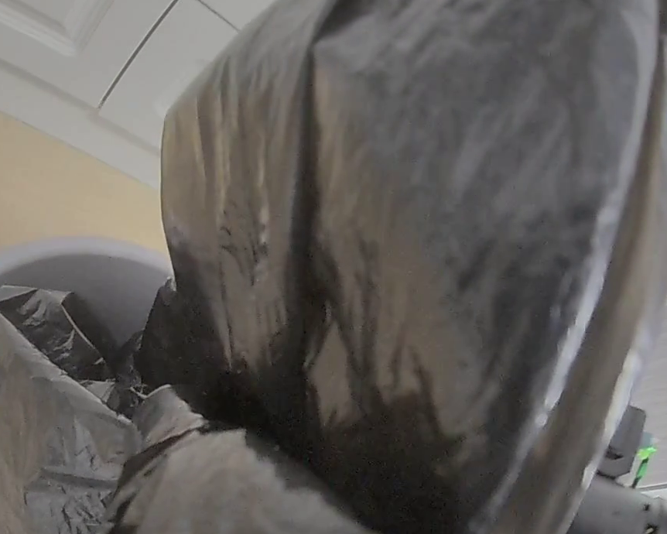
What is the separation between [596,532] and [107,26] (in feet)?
1.699

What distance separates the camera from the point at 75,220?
1.411 ft

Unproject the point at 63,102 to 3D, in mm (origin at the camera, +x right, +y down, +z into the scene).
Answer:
(-301, -208, 403)

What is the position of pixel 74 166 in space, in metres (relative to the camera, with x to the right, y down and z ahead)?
(-0.321, -0.144, 0.456)

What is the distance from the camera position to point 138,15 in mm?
338

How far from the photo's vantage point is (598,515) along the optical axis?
128 millimetres

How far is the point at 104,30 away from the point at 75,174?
0.190 metres

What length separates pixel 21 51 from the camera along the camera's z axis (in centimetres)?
33.6

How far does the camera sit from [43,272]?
174 millimetres

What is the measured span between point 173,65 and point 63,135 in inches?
7.16

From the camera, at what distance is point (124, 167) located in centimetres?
50.3

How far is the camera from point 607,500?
0.433ft

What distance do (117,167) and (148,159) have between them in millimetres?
50

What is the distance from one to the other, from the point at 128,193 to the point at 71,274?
358 mm

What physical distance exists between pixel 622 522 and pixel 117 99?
0.544 meters

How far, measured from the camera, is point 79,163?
0.462 m

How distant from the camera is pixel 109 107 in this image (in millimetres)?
419

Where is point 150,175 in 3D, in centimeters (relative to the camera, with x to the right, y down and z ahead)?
(-24.3, -13.3, 51.9)
